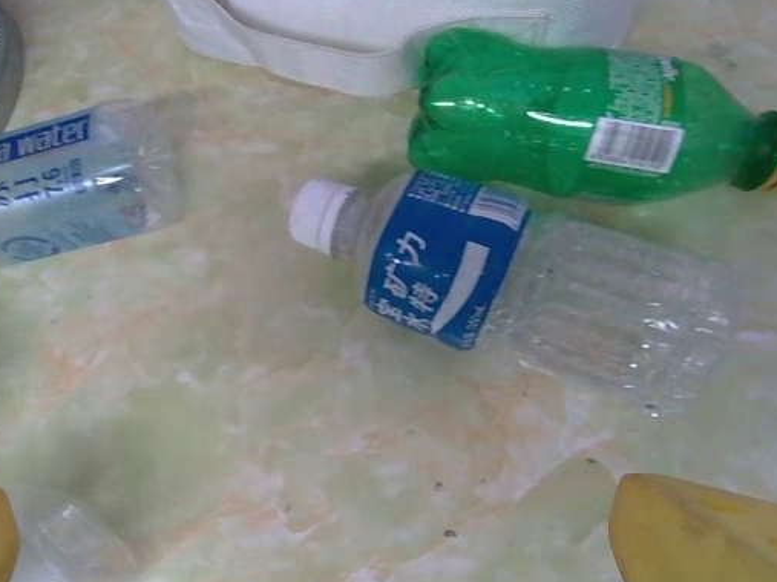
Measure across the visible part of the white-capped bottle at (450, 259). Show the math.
Real span ≈ 18.2 cm
Opposite edges: (293, 208), (724, 350)
Span in the image = √((724 - 293)² + (350 - 208)²) = 454 px
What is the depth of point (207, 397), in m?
0.278
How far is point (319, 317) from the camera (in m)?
0.280
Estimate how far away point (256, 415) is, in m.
0.270
